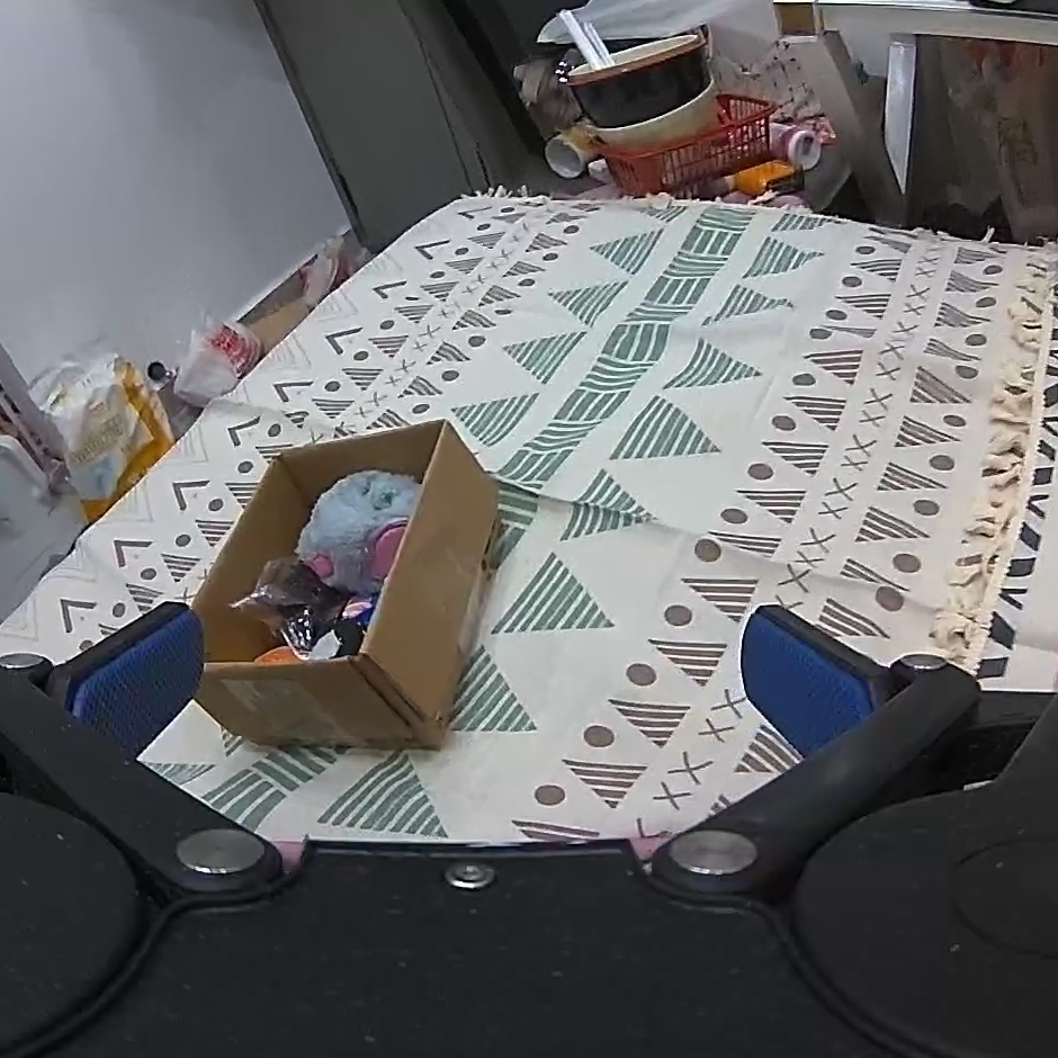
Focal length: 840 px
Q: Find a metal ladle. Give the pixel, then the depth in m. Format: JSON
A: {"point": null, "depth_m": null}
